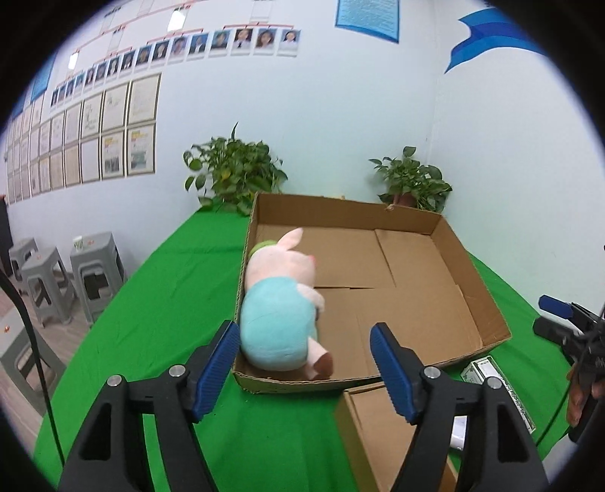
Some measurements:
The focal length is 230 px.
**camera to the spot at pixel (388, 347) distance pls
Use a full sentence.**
From the lens, the spot at pixel (388, 347) is about 0.091 m away.

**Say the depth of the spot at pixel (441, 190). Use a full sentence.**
The camera's distance to the spot at pixel (441, 190) comes out to 1.010 m.

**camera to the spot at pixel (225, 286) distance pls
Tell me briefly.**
The depth of the spot at pixel (225, 286) is 0.444 m.

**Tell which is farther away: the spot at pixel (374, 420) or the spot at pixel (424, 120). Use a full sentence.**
Checking the spot at pixel (374, 420) against the spot at pixel (424, 120), the farther from the camera turns out to be the spot at pixel (424, 120).

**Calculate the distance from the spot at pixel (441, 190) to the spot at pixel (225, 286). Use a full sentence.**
The distance of the spot at pixel (441, 190) from the spot at pixel (225, 286) is about 1.108 m.

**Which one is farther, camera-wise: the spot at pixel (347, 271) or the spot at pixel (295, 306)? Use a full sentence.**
For the spot at pixel (347, 271) versus the spot at pixel (295, 306), the deeper object is the spot at pixel (347, 271).

